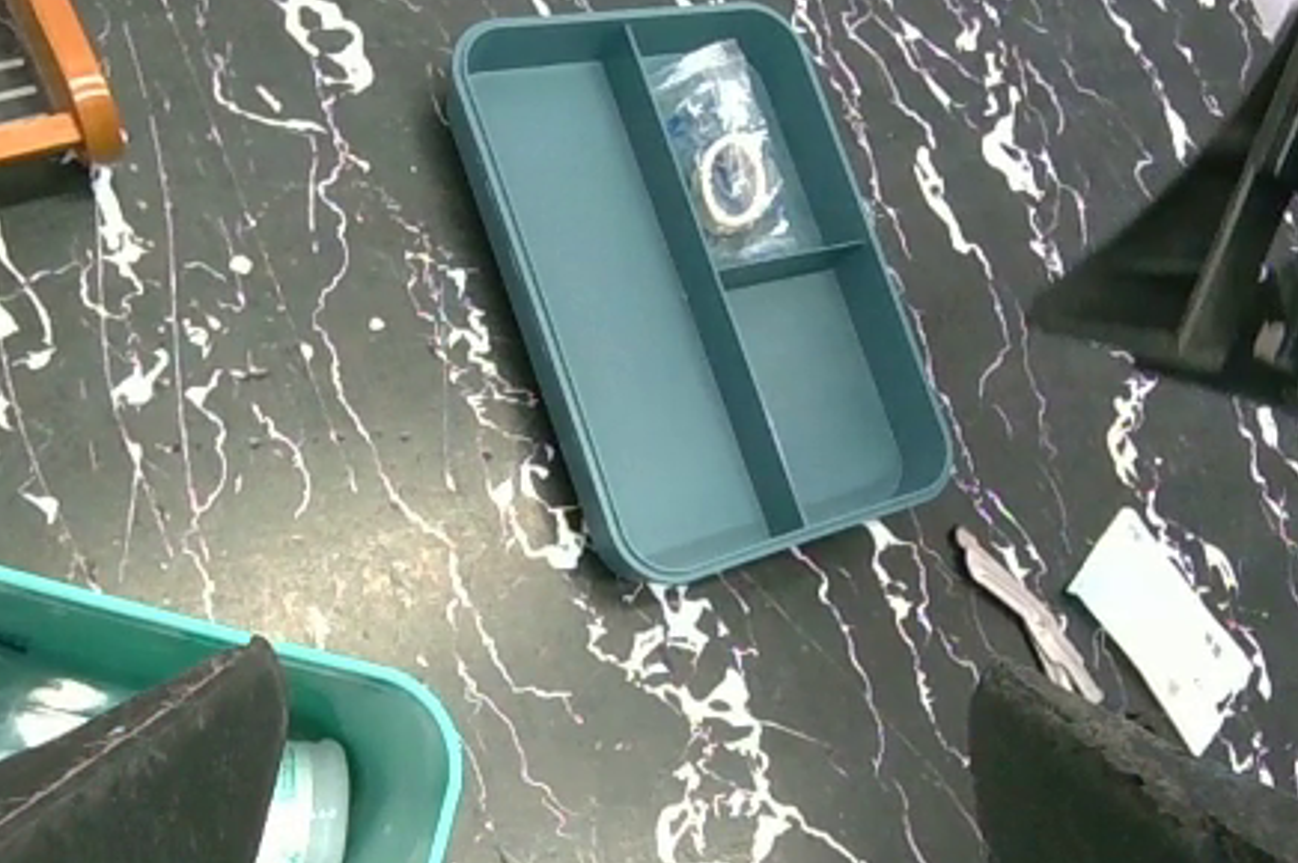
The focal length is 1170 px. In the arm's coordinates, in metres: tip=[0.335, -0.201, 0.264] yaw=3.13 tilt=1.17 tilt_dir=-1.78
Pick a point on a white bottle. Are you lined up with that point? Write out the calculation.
White bottle: pixel (302, 852)
Spot straight below the gripper: (319, 763)
Error right in the picture ≈ -0.004 m
Error up in the picture ≈ -0.024 m
Picture right, in the arm's axes = (cos(yaw), sin(yaw)) = (cos(3.13), sin(3.13)) = (-1.000, 0.012)
Picture up, in the arm's axes = (-sin(yaw), cos(yaw)) = (-0.012, -1.000)
Move = error right × picture right + error up × picture up = -0.004 × (-1.000, 0.012) + (-0.024) × (-0.012, -1.000) = (0.004, 0.024) m
Goal = tip + move = (0.335, -0.201) + (0.004, 0.024) = (0.339, -0.177) m
Length of the move = √(0.004² + 0.024²) = 0.024 m
Lined up (within 0.02 m)? 0.024 ≥ 0.02, so no
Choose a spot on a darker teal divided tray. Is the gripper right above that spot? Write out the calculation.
Darker teal divided tray: pixel (745, 412)
Spot straight below the gripper: (319, 763)
Error right in the picture ≈ 0.154 m
Error up in the picture ≈ 0.139 m
Picture right, in the arm's axes = (cos(yaw), sin(yaw)) = (cos(3.13), sin(3.13)) = (-1.000, 0.012)
Picture up, in the arm's axes = (-sin(yaw), cos(yaw)) = (-0.012, -1.000)
Move = error right × picture right + error up × picture up = 0.154 × (-1.000, 0.012) + 0.139 × (-0.012, -1.000) = (-0.156, -0.137) m
Goal = tip + move = (0.335, -0.201) + (-0.156, -0.137) = (0.179, -0.338) m
Length of the move = √((-0.156)² + (-0.137)²) = 0.208 m
Lined up (within 0.02 m)? 0.208 ≥ 0.02, so no
